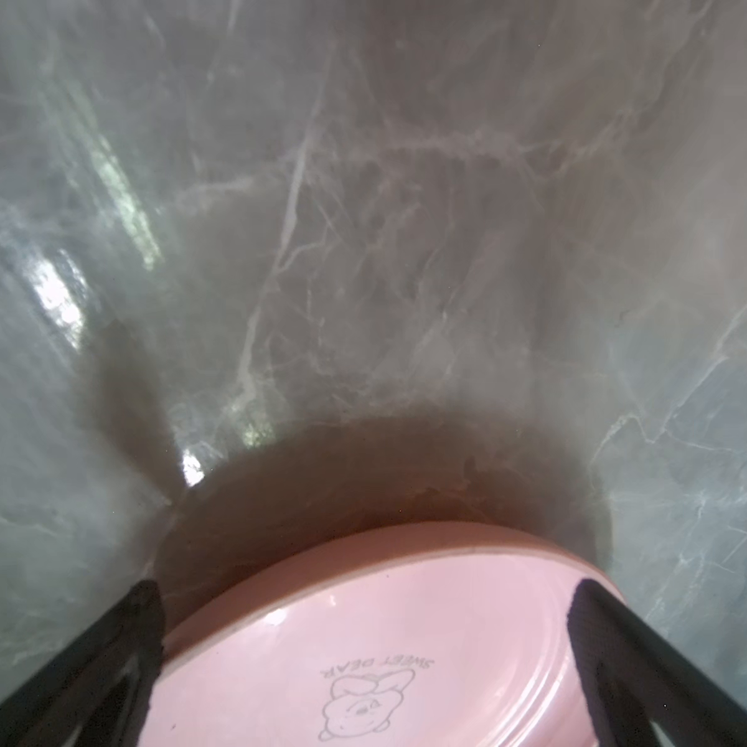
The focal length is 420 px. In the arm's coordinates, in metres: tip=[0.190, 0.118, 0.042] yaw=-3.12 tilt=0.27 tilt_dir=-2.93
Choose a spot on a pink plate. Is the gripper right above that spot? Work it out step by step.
Pink plate: pixel (395, 639)
Spot straight below the gripper: (335, 500)
Error right in the picture: about 0.019 m
Error up in the picture: about -0.059 m
Picture right, in the arm's axes = (cos(yaw), sin(yaw)) = (cos(-3.12), sin(-3.12)) = (-1.000, -0.022)
Picture up, in the arm's axes = (-sin(yaw), cos(yaw)) = (0.022, -1.000)
Move = error right * picture right + error up * picture up = 0.019 * (-1.000, -0.022) + (-0.059) * (0.022, -1.000) = (-0.020, 0.059) m
Goal = tip + move = (0.190, 0.118) + (-0.020, 0.059) = (0.170, 0.177) m
Distance to move = sqrt((-0.020)^2 + 0.059^2) = 0.062 m
Lined up (within 0.02 m)? 0.062 >= 0.02, so no
